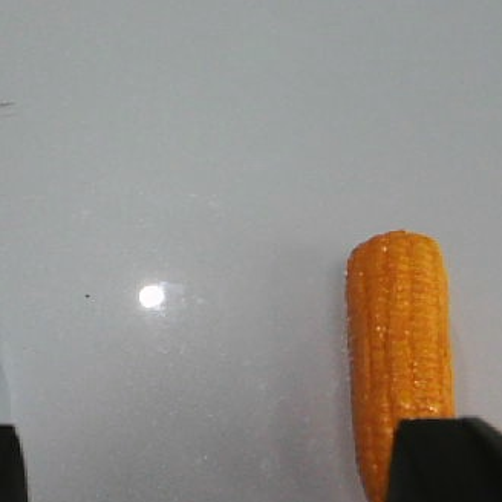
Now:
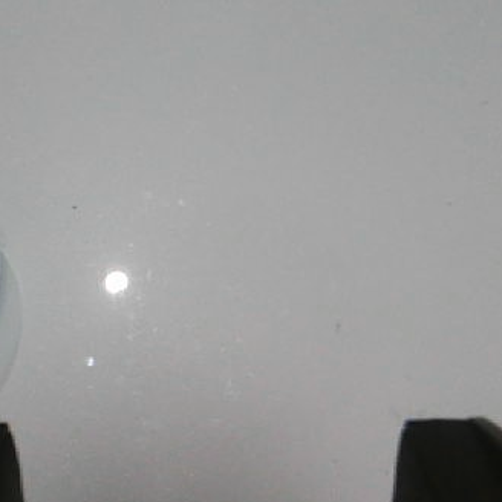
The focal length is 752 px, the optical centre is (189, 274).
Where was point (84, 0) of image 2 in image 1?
[126, 37]
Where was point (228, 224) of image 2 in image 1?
[275, 336]
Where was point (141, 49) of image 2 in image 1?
[186, 101]
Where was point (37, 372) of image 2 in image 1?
out of view
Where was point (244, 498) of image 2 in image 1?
out of view
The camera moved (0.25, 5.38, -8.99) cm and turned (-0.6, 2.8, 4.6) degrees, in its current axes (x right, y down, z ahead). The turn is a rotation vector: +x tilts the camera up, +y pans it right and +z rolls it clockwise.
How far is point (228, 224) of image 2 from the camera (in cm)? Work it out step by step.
Same point in image 1: (275, 336)
Lens distortion: small
Without the rotation = (275, 336) rotated by (0.6, -2.8, -4.6) degrees = (242, 322)
Parallax in y = 322 − 224 = 98 px
Pixels from centre = 322 − 274 = 48 px
Depth = (focal length × move down − pixels from centre × move ahead) / parallax = (752 × 5.38 − 48 × (-8.99)) / 98 = (4045.76 − (-431.52)) / 98 = 4477.28 / 98 = 45.7 cm
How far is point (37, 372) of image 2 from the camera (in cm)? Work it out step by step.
Same point in image 1: out of view, so can't triangulate
Depth by eye ≈ 42.2 cm
